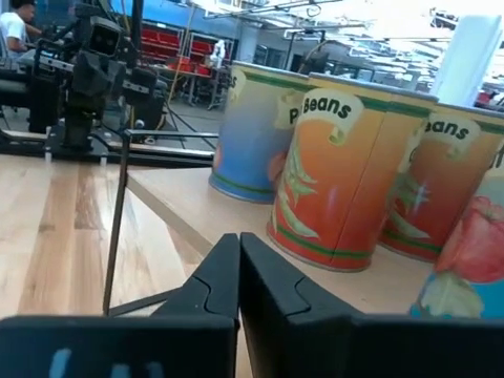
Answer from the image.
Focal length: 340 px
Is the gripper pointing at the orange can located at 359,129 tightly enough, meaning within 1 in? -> No
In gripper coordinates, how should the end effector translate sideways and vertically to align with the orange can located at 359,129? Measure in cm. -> Right 6 cm, up 3 cm
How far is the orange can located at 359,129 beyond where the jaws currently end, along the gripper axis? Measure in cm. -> About 7 cm
